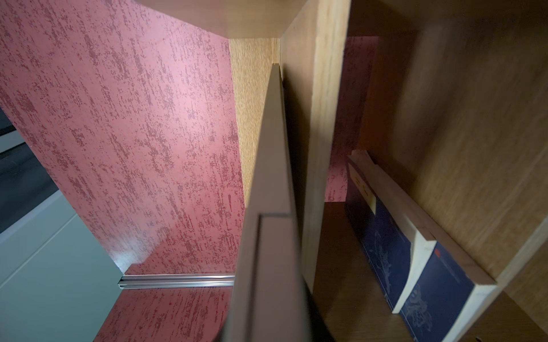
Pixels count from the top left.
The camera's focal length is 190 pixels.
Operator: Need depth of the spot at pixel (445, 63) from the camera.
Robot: The camera is separated from the spot at pixel (445, 63) by 18.2 centimetres.
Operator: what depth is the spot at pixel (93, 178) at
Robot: In camera coordinates, the spot at pixel (93, 178) has a depth of 52.1 centimetres.
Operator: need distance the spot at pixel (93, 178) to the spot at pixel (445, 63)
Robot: The straight-line distance between the spot at pixel (93, 178) and the spot at pixel (445, 63) is 74.2 centimetres.
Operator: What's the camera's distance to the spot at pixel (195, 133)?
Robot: The distance between the camera and the spot at pixel (195, 133) comes out to 45.9 centimetres.
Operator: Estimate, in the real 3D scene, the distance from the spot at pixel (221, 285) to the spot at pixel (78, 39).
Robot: The spot at pixel (78, 39) lies at a distance from the spot at pixel (221, 285) of about 80.9 centimetres.
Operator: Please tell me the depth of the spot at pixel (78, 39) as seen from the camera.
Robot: Seen from the camera, the spot at pixel (78, 39) lies at a depth of 35.9 centimetres.
